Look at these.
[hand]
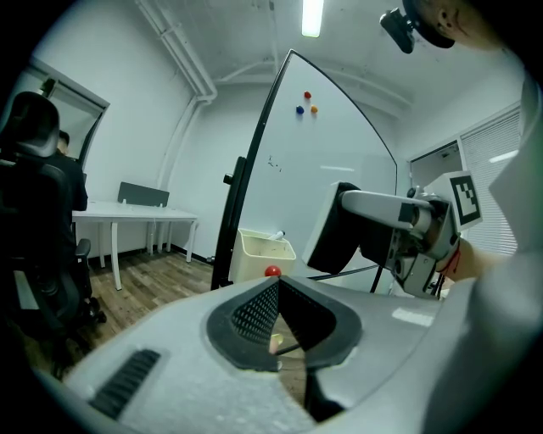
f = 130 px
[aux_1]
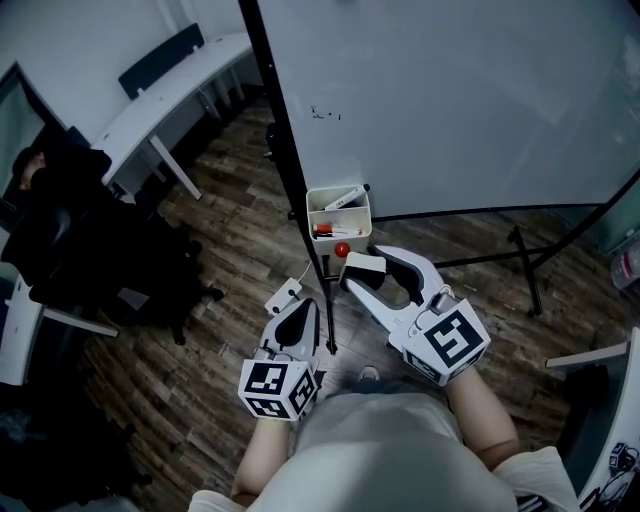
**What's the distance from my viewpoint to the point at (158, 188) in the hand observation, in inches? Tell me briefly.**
Estimated at 63.5 in.

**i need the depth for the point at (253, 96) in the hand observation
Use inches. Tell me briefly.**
The depth is 72.6 in.

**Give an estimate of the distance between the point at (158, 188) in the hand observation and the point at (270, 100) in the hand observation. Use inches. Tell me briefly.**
Roughly 89.0 in in a straight line.

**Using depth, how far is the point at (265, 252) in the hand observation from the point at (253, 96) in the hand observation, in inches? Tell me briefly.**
109.4 in

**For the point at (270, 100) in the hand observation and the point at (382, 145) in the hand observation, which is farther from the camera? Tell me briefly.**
the point at (382, 145) in the hand observation

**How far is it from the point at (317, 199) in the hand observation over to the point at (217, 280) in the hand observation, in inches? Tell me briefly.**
Around 14.9 in.

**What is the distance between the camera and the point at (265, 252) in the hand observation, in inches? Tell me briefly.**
Roughly 11.4 in.

